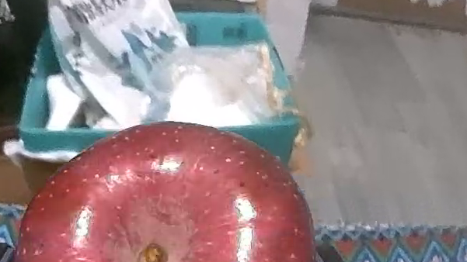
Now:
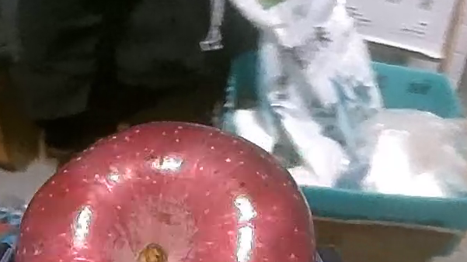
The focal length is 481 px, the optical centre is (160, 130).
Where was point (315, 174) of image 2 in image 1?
[118, 122]
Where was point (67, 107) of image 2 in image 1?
out of view
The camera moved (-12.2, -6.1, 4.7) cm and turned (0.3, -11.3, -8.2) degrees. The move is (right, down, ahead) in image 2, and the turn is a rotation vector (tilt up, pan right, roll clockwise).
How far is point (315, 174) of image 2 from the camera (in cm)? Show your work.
Same point in image 1: (118, 122)
Lens distortion: too large to triangulate
Depth by eye ≈ 57.2 cm
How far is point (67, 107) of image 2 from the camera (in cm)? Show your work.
Same point in image 1: out of view, so can't triangulate
Depth by eye ≈ 67.3 cm
